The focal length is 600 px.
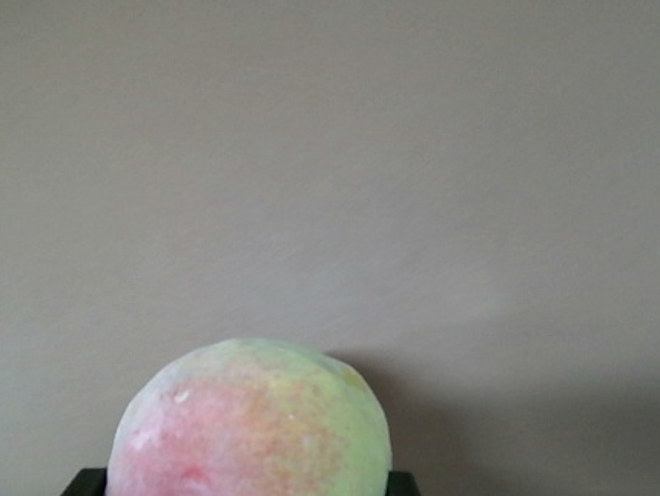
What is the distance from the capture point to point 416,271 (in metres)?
0.203

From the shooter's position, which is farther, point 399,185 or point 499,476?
point 399,185

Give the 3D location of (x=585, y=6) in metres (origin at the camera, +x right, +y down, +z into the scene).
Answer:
(0.084, -0.079, 0.204)

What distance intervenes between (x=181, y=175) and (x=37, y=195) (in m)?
0.068

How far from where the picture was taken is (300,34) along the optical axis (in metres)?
0.229

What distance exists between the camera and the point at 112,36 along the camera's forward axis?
0.250 m

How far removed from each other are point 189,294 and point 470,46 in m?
0.134

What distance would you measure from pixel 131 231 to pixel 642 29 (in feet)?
0.629

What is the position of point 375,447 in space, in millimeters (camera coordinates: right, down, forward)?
(10, 47, 138)

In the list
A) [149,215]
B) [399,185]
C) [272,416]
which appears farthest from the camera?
[149,215]

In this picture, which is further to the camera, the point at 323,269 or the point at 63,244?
the point at 63,244

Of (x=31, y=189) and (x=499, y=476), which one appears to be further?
(x=31, y=189)

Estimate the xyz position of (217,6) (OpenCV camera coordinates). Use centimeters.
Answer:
(-4.5, -9.6, 24.0)

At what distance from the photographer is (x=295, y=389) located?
133 mm

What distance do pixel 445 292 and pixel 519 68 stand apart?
3.12 inches

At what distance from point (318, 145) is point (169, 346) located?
0.094m

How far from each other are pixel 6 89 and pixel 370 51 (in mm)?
164

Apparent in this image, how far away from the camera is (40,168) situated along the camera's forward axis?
24.8 centimetres

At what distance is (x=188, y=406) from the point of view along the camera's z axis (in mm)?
130

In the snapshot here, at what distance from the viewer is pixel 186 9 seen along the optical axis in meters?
0.243

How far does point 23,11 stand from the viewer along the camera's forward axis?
26.4 cm

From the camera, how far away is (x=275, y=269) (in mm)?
216

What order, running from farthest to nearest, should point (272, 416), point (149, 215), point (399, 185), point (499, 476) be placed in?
point (149, 215) → point (399, 185) → point (499, 476) → point (272, 416)
